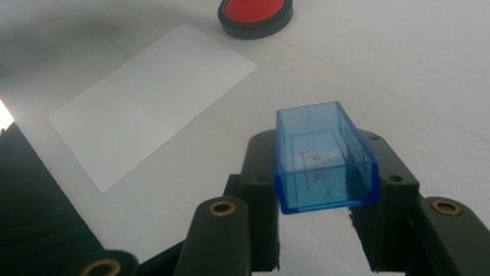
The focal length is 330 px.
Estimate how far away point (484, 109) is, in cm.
21.0
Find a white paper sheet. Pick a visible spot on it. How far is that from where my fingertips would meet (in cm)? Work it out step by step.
Where the fingertips would meet: pixel (310, 157), depth ≈ 11.2 cm
White paper sheet: pixel (121, 120), depth ≈ 25.4 cm
Ahead = object depth - fingertip depth = 25.4 - 11.2 = 14.2 cm
Right of the fingertips ≈ -13.7 cm
Down from the fingertips ≈ -2.1 cm
Total distance = √(ahead² + right² + down²) = √(14.2² + (-13.7)² + (-2.1)²) = 19.8 cm
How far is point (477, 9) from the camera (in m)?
0.264
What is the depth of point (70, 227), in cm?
20.7
